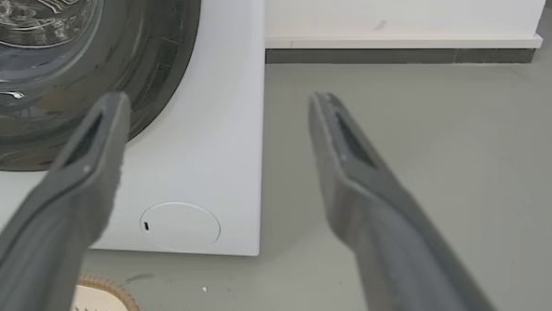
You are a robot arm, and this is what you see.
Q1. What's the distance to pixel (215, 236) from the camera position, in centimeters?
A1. approximately 68.1 centimeters

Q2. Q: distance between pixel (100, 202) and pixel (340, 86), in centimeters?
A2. approximately 103.4 centimeters

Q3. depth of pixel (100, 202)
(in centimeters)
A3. approximately 9.1 centimeters

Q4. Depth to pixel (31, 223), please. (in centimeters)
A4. approximately 7.7 centimeters

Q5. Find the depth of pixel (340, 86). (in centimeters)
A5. approximately 109.5 centimeters

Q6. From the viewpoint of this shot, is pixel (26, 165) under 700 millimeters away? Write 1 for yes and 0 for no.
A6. 1

